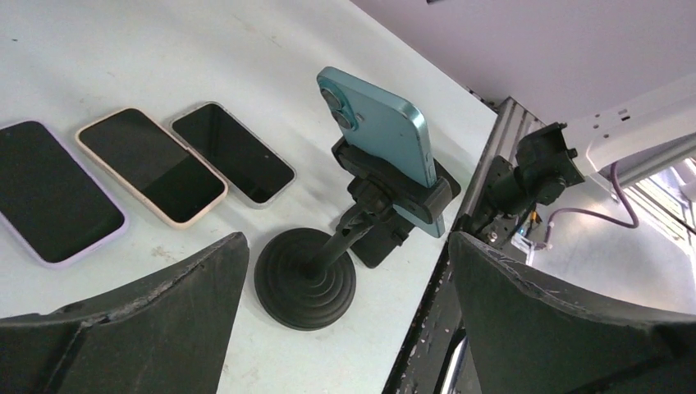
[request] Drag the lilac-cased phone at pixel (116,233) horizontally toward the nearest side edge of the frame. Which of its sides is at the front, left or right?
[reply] left
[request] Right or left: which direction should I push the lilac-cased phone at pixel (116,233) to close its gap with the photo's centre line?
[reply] right
